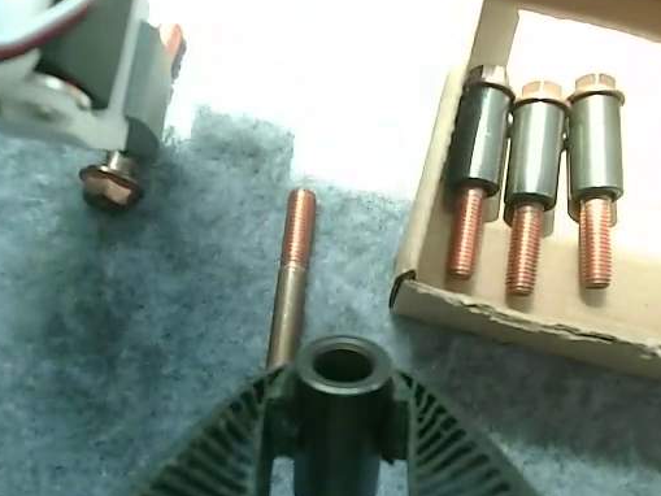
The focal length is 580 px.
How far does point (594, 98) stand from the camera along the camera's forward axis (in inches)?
7.92

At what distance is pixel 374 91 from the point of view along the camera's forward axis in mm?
222

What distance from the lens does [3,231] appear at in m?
0.206

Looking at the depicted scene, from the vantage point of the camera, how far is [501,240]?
0.666 feet

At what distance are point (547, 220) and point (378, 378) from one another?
0.120m

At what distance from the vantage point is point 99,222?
0.207 metres

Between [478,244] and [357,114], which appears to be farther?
[357,114]

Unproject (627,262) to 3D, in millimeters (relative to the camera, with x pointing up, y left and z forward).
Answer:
(-5, -104, 199)

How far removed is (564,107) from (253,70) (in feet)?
0.373

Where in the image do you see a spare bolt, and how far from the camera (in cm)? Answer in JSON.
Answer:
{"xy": [290, 274], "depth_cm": 19.3}

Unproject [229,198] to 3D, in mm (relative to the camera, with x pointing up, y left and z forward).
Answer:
(17, 35, 209)

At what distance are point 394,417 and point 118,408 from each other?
0.359 ft

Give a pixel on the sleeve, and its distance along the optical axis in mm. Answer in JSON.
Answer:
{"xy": [334, 455], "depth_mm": 115}

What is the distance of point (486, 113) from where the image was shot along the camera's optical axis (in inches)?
7.85

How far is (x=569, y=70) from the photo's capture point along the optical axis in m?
0.223

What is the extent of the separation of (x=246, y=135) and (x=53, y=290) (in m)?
0.083

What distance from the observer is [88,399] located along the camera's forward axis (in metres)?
0.189

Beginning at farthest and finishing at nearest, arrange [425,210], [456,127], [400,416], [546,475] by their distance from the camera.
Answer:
[456,127]
[546,475]
[425,210]
[400,416]

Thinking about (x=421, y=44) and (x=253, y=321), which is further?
(x=421, y=44)
